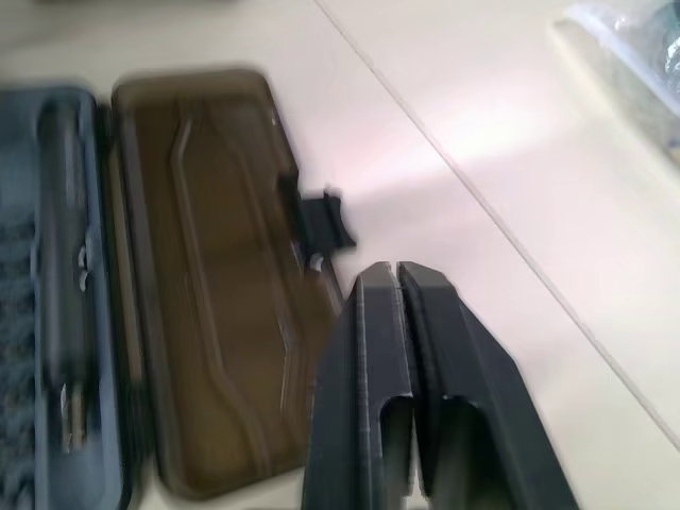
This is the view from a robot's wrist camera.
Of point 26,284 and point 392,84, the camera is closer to point 26,284.
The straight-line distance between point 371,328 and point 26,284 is six inches.
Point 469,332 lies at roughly three inches from the camera.
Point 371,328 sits three inches from the camera.
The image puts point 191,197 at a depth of eight inches.
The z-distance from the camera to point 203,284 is seven inches.
